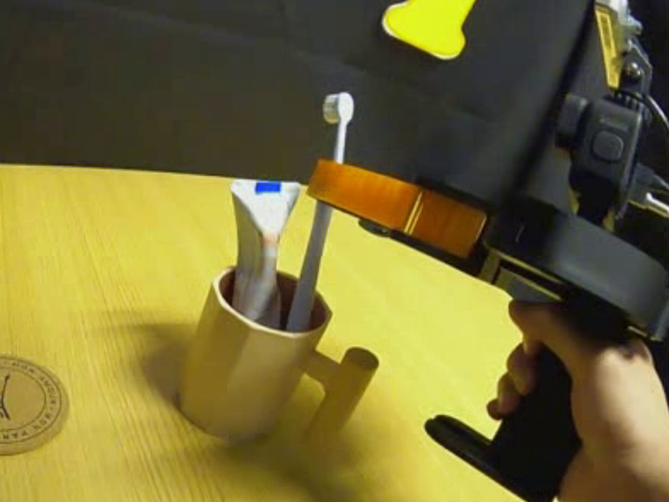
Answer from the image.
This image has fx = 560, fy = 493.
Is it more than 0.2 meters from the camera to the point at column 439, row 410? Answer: Yes.
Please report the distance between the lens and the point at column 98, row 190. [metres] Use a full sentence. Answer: The point at column 98, row 190 has a depth from the camera of 0.625 meters.
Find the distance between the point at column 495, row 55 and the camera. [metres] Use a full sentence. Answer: The point at column 495, row 55 sits 0.829 meters from the camera.
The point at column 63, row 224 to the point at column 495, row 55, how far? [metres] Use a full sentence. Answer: Going straight from the point at column 63, row 224 to the point at column 495, row 55 covers 0.722 meters.
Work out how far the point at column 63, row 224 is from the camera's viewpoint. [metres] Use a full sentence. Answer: Seen from the camera, the point at column 63, row 224 lies at a depth of 0.524 meters.
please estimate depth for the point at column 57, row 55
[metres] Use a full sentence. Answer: From the viewpoint of this photo, the point at column 57, row 55 is 0.518 meters away.
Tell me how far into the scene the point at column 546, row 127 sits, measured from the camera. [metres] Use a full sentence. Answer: The point at column 546, row 127 sits 0.964 meters from the camera.
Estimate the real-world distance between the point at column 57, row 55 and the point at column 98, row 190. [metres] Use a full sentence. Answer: The point at column 98, row 190 lies at a distance from the point at column 57, row 55 of about 0.199 meters.
